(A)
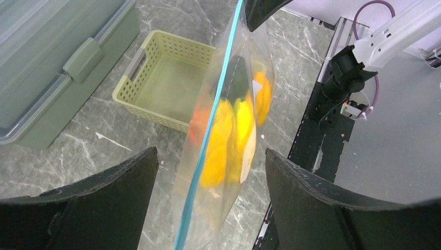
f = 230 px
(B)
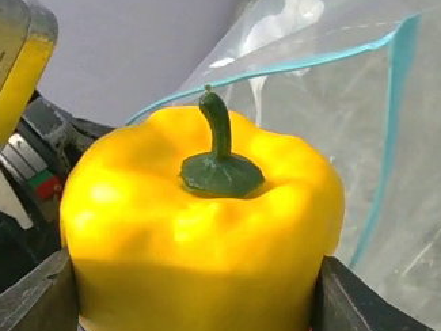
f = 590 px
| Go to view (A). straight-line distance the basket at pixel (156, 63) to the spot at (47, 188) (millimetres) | 383 |
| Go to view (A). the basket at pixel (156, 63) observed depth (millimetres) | 598 |
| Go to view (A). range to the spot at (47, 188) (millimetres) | 475 |
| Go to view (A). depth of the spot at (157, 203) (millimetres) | 477 |
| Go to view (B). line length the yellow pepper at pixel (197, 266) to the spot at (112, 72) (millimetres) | 581 |
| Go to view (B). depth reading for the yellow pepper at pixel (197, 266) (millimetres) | 121 |
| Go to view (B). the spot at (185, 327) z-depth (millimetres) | 126 |
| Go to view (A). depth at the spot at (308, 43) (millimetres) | 667 |
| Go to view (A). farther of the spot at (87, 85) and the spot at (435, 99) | spot at (435, 99) |
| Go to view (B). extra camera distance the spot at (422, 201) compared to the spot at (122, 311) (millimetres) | 297 |
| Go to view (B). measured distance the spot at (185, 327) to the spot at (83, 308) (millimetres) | 24 |
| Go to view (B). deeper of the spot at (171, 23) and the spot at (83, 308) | spot at (171, 23) |
